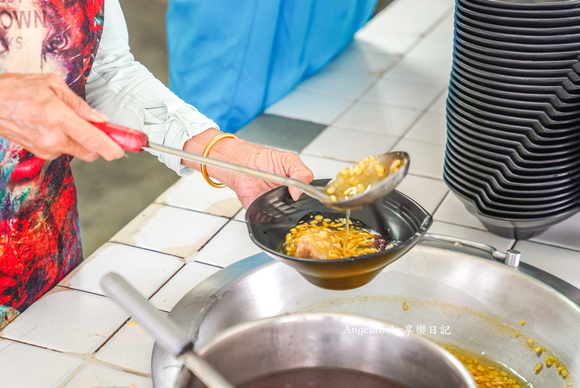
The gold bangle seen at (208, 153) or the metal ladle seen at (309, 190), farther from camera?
The gold bangle
